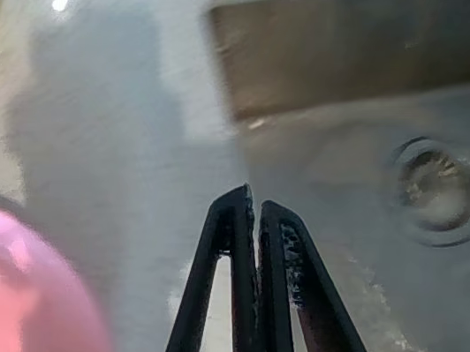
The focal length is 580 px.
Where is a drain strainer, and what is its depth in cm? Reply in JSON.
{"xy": [437, 190], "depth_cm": 60.4}
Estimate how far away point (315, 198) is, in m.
0.590
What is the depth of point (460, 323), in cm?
57.3
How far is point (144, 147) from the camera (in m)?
0.348
